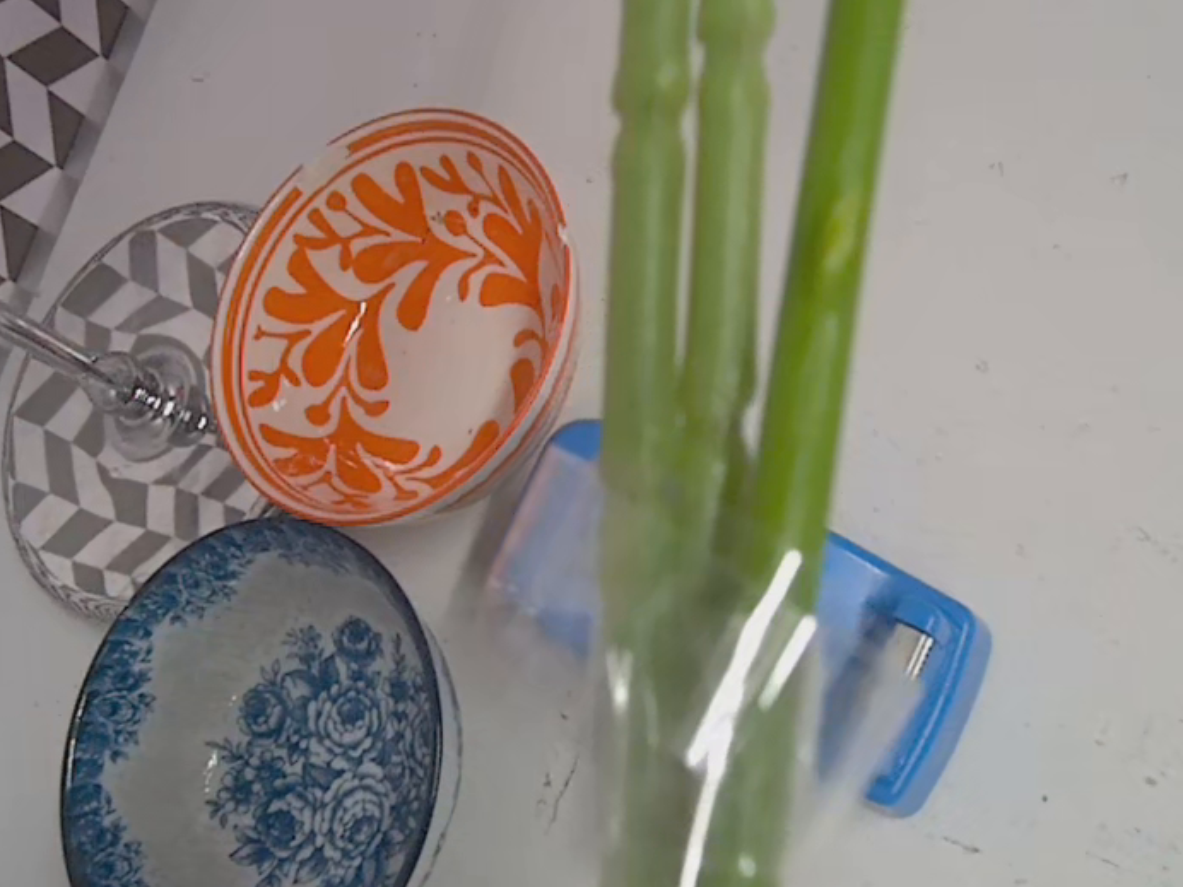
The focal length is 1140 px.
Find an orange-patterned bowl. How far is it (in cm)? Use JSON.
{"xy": [394, 322], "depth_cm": 35.5}
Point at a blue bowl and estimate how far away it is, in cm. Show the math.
Position in the image: (257, 792)
Endpoints: (83, 685), (423, 855)
Size in the image = √((423 - 83)² + (855 - 685)²) = 380 px
True size ≈ 11.0 cm
Depth = focal length × true size / size in the image = 1140 × 11.0 / 380 = 33.0 cm
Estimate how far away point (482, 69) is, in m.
0.397
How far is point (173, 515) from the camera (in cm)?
38.5
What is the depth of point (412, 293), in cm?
35.6
